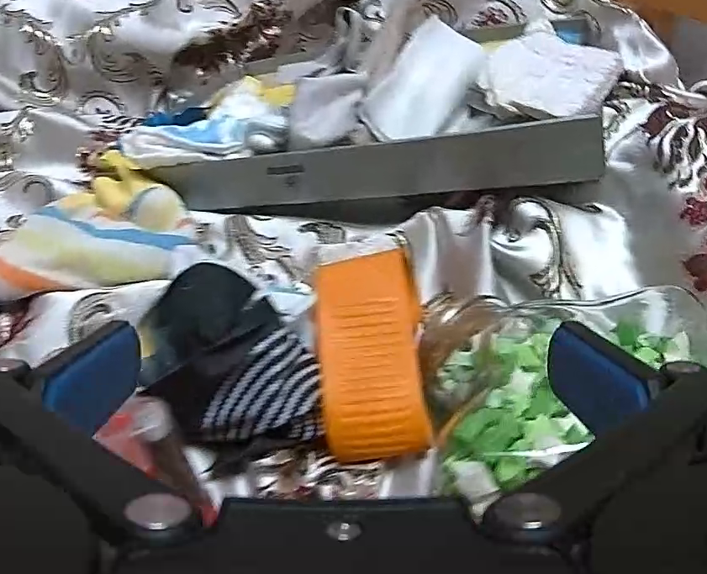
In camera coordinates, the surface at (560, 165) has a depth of 12.5 inches.
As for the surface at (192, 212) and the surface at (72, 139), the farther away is the surface at (72, 139).
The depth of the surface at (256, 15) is 24.1 inches.
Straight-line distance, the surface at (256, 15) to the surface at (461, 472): 22.0 inches.
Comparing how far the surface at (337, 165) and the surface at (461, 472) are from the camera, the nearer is the surface at (461, 472).
